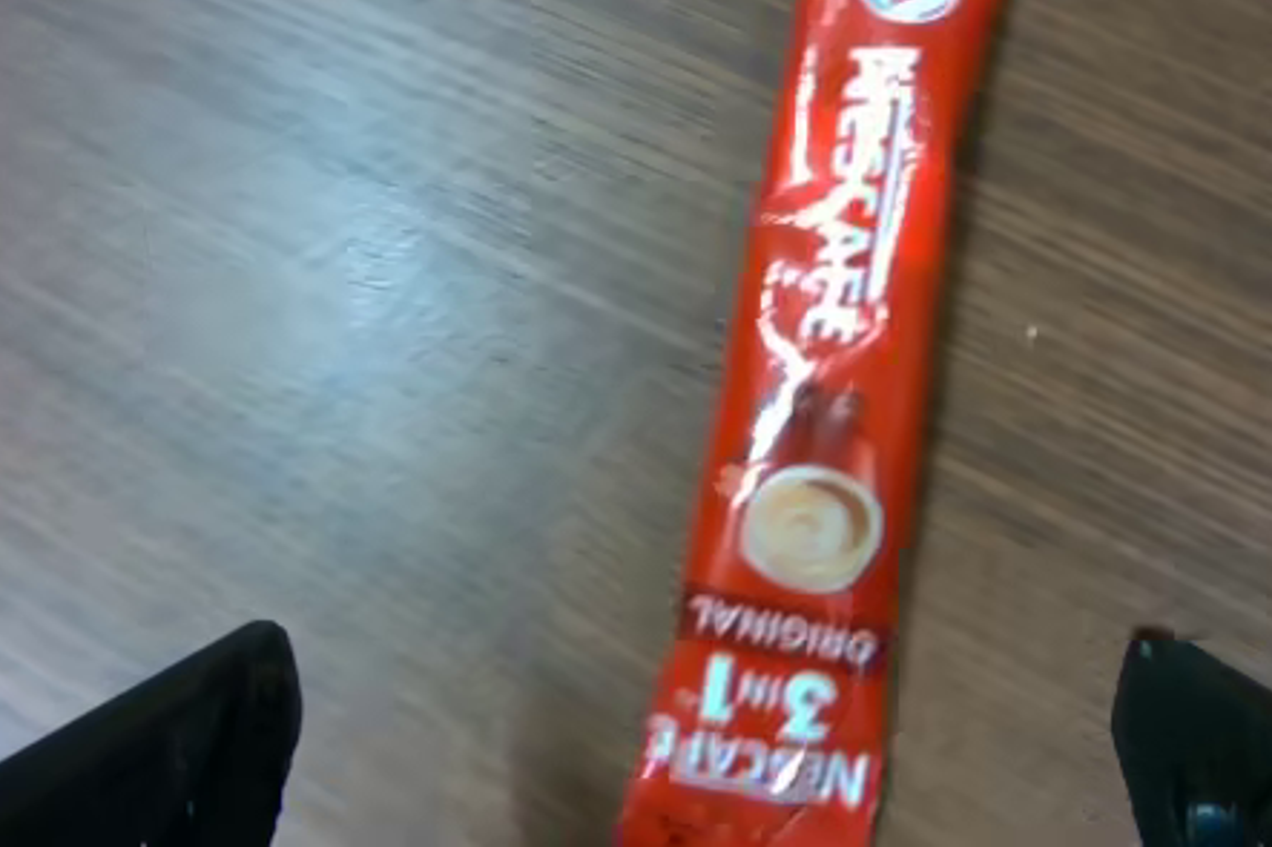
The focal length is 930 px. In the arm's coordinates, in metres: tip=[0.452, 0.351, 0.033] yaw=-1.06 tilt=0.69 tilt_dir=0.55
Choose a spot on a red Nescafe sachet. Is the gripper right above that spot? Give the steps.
Red Nescafe sachet: at (831, 391)
Where the gripper would land: (713, 647)
Gap right in the image ≈ 0.017 m
Gap up in the image ≈ 0.035 m
Image right, in the arm's axes = (cos(yaw), sin(yaw)) = (cos(-1.06), sin(-1.06)) = (0.489, -0.872)
Image up, in the arm's axes = (-sin(yaw), cos(yaw)) = (0.872, 0.489)
Move = gap right · image right + gap up · image up = 0.017 · (0.489, -0.872) + 0.035 · (0.872, 0.489) = (0.039, 0.002) m
Goal = tip + move = (0.452, 0.351) + (0.039, 0.002) = (0.491, 0.353) m
Distance to move = √(0.039² + 0.002²) = 0.039 m
Lined up (within 0.02 m)? 0.039 ≥ 0.02, so no
